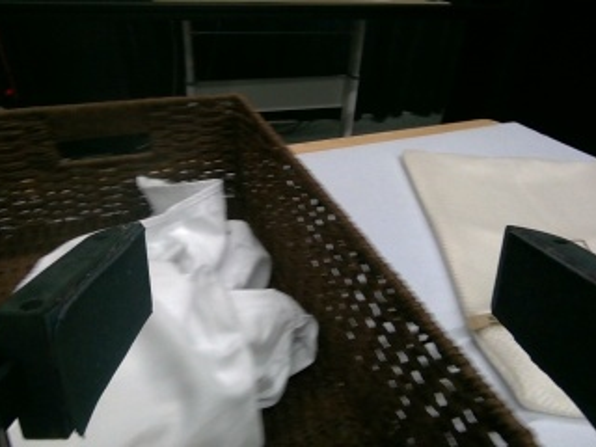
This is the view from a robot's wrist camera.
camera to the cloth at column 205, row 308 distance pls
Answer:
0.192 m.
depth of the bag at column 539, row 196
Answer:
0.498 m.
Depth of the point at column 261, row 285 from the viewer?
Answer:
0.308 m.
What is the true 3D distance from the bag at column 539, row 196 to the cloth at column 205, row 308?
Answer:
0.460 m.
